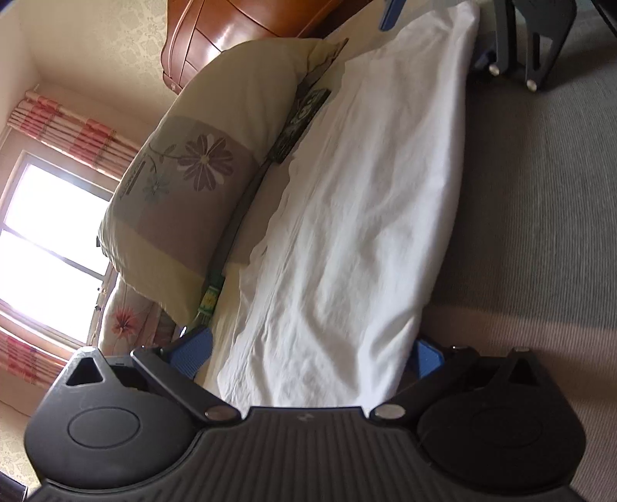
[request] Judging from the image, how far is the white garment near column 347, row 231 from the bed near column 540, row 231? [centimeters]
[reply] approximately 13.7 cm
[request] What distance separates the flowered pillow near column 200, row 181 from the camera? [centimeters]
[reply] approximately 46.7 cm
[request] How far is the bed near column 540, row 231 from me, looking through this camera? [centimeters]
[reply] approximately 9.9 cm
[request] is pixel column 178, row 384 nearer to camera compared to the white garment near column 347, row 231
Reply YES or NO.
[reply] YES
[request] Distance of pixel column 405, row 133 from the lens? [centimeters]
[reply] approximately 19.8 cm
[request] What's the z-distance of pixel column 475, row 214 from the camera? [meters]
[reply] approximately 0.134 m
